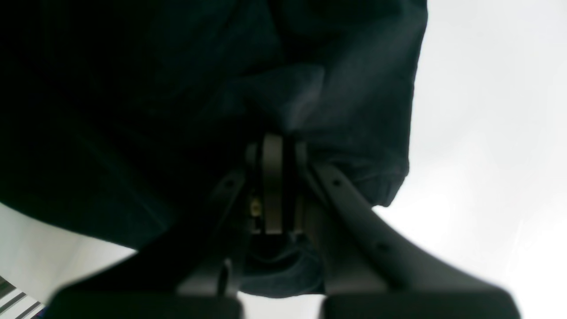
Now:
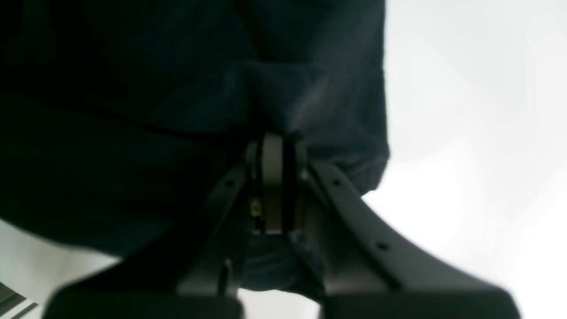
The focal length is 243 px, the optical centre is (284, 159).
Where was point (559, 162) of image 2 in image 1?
out of view
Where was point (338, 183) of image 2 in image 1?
on the gripper
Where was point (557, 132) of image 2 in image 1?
out of view
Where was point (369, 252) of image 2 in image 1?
on the gripper
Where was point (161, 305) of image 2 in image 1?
on the gripper
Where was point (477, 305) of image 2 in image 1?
on the gripper
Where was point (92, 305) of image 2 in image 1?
on the gripper
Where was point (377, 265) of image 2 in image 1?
on the gripper
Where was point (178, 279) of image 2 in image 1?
on the gripper
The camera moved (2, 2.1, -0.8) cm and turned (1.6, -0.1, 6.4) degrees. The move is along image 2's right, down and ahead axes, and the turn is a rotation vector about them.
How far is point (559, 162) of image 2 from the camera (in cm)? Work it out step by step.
Same point in image 1: out of view, so can't triangulate
Estimated depth ≈ 21.9 cm
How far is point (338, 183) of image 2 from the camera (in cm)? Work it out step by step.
Same point in image 1: it moves with the camera, so can't triangulate
Estimated depth ≈ 8.5 cm
